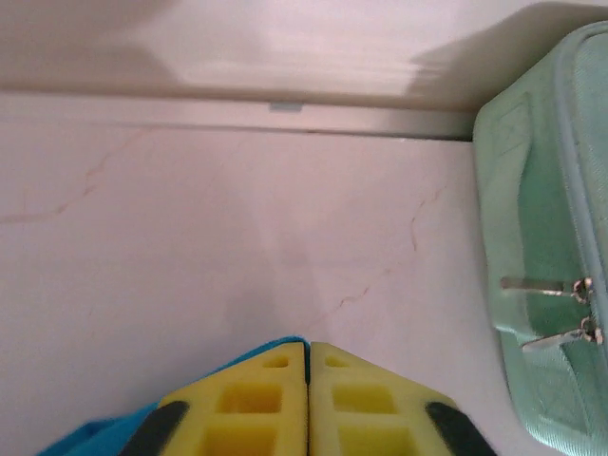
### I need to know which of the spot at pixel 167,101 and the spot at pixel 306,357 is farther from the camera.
the spot at pixel 167,101

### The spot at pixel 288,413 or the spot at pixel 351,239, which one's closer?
the spot at pixel 288,413

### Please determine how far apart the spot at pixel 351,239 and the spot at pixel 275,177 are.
0.068 meters

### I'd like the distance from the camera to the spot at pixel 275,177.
0.260 meters

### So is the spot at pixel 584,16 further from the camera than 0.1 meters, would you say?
yes

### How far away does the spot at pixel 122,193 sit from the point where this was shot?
0.243 meters

